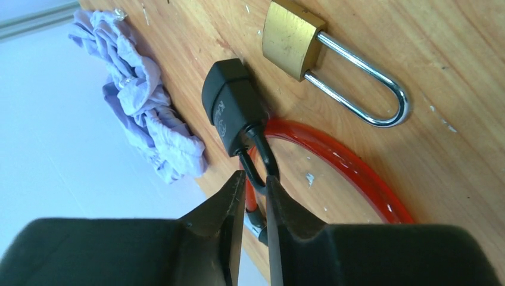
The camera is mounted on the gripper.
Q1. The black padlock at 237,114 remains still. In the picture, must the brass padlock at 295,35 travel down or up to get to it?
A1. down

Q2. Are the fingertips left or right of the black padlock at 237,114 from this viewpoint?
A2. right

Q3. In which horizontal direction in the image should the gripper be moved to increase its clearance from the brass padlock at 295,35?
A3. left

